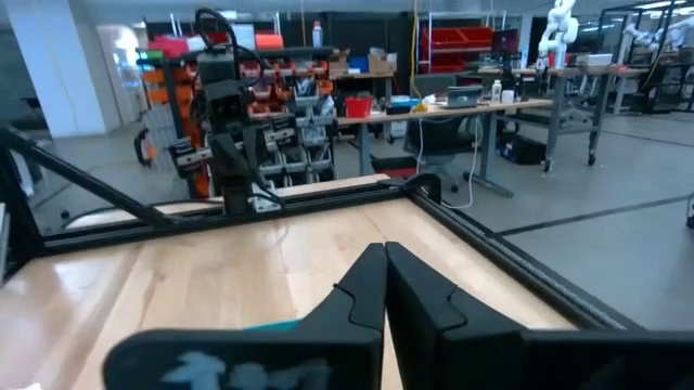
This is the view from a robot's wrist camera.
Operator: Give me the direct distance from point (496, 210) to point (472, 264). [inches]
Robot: About 91.9in
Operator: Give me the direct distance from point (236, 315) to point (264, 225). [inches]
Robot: About 10.3in
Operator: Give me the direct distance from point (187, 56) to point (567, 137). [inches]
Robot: About 179.4in
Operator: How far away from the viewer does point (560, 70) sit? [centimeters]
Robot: About 302.0cm
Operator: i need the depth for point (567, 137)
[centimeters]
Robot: About 456.0cm
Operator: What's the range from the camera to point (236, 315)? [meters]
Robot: About 0.446m
